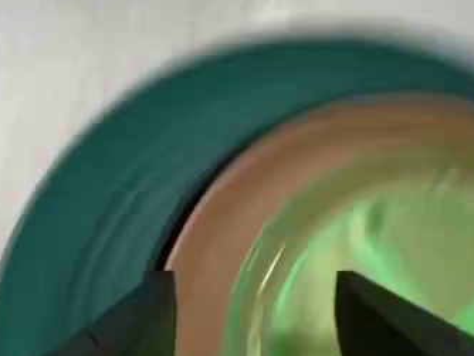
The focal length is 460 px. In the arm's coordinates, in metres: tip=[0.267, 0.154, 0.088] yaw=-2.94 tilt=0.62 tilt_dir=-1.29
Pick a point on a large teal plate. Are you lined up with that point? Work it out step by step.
Large teal plate: pixel (121, 186)
Where the gripper would land if it went straight down: (254, 315)
Error right in the image ~ -0.051 m
Error up in the image ~ 0.049 m
Image right, in the arm's axes = (cos(yaw), sin(yaw)) = (cos(-2.94), sin(-2.94)) = (-0.980, -0.200)
Image up, in the arm's axes = (-sin(yaw), cos(yaw)) = (0.200, -0.980)
Move = error right * image right + error up * image up = -0.051 * (-0.980, -0.200) + 0.049 * (0.200, -0.980) = (0.060, -0.038) m
Target = tip + move = (0.267, 0.154) + (0.060, -0.038) = (0.327, 0.116) m
Length of the move = sqrt(0.060**2 + (-0.038)**2) = 0.071 m
Lined up (within 0.02 m)? 0.071 >= 0.02, so no
